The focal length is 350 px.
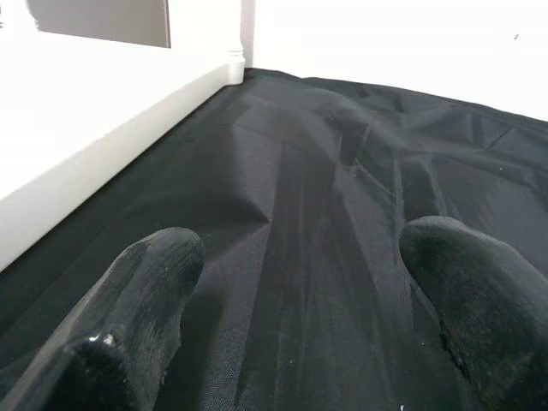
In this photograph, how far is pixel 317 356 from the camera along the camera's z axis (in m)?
0.13

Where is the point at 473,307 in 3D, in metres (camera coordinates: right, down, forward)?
(0.042, 0.022, 0.071)

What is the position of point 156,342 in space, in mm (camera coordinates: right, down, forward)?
(-24, 29, 69)

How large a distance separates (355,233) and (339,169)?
0.06m

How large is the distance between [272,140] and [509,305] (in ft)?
0.69

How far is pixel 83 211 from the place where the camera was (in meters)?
0.18

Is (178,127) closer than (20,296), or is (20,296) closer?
(20,296)

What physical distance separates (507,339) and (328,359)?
7.6cm

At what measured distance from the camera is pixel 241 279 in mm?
150

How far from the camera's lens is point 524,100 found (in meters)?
0.48

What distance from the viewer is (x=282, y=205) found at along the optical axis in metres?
0.19

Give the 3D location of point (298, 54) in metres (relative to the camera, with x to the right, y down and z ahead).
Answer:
(0.036, -0.221, 0.519)

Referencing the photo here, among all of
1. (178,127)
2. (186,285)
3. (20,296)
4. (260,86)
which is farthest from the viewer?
(260,86)

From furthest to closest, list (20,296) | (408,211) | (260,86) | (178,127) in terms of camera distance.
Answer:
(260,86), (178,127), (408,211), (20,296)

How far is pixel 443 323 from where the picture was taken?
0.09m

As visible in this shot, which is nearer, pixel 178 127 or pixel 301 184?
pixel 301 184

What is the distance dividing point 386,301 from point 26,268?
0.504 feet

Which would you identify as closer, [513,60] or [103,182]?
[103,182]

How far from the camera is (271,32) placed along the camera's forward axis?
514 millimetres

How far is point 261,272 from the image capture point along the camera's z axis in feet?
0.51

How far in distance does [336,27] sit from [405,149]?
31.3 cm

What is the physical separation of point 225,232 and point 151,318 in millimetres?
105

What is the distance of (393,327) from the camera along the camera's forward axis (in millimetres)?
139
